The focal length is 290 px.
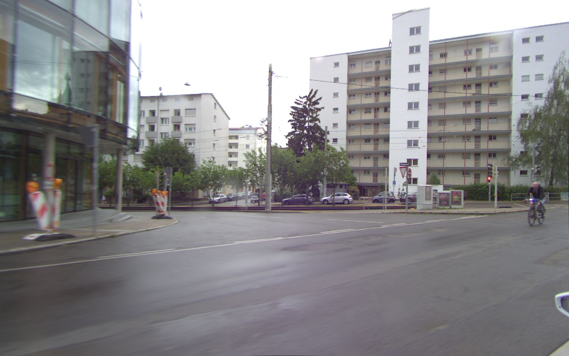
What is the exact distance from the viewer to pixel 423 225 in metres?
10.0

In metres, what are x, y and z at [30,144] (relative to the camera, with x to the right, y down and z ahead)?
(-9.53, -1.25, 10.85)

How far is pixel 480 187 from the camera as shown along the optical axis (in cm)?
3748

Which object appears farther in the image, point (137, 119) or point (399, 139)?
point (399, 139)

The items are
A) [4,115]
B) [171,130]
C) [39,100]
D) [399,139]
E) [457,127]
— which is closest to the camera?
[4,115]

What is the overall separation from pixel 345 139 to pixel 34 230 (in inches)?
2034

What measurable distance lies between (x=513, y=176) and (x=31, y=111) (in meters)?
55.5

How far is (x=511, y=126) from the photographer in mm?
44809

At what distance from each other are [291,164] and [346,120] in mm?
25095

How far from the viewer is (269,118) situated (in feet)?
79.5

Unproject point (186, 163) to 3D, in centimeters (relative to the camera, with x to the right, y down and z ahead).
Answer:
(-1695, -271, 4953)

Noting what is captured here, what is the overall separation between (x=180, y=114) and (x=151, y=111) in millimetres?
7482

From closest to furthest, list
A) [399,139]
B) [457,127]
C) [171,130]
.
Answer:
[399,139] → [457,127] → [171,130]

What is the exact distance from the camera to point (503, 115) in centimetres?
4658

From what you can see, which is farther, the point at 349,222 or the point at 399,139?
the point at 399,139

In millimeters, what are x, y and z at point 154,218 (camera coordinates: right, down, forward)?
(-6086, 1692, 13451)

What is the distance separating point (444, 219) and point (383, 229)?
414cm

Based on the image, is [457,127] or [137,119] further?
[457,127]

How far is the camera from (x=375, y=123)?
54.1m

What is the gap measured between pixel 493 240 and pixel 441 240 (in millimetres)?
1460

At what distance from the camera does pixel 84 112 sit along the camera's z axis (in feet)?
37.9

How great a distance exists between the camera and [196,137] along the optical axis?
179 feet

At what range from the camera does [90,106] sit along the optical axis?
14.0 meters
